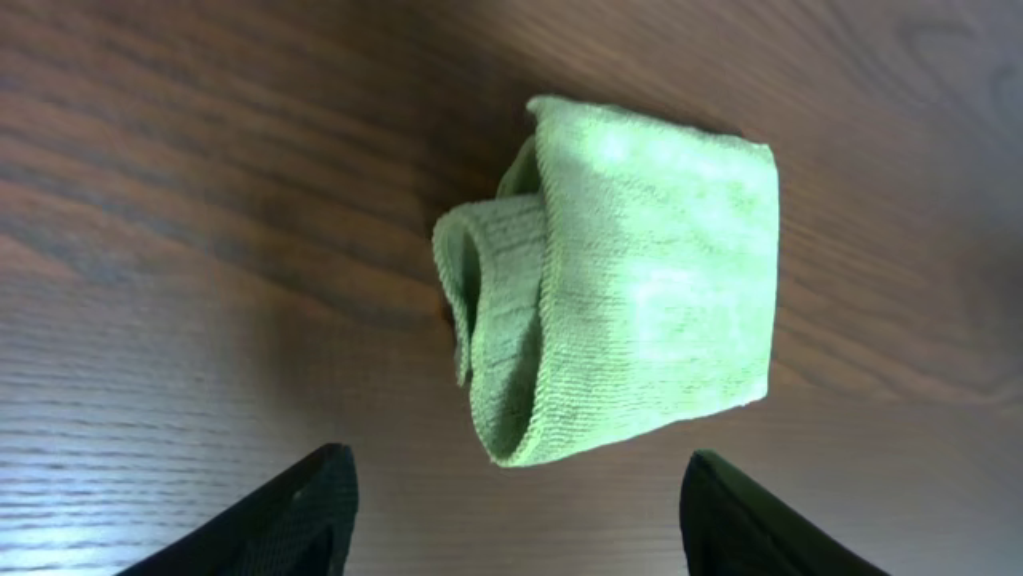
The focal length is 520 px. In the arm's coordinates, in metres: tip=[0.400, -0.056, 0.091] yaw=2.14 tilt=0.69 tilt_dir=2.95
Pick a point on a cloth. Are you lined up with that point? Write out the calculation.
Cloth: pixel (609, 269)
Where the gripper would land if lowered vertically: (373, 390)
Gap right in the image ≈ 0.063 m
Gap up in the image ≈ 0.043 m
Image right, in the arm's axes = (cos(yaw), sin(yaw)) = (cos(2.14), sin(2.14)) = (-0.539, 0.842)
Image up, in the arm's axes = (-sin(yaw), cos(yaw)) = (-0.842, -0.539)
Move = gap right × image right + gap up × image up = 0.063 × (-0.539, 0.842) + 0.043 × (-0.842, -0.539) = (-0.070, 0.030) m
Target = tip + move = (0.400, -0.056) + (-0.070, 0.030) = (0.330, -0.026) m
Length of the move = √((-0.070)² + 0.030²) = 0.076 m
Lined up (within 0.02 m)? 0.076 ≥ 0.02, so no
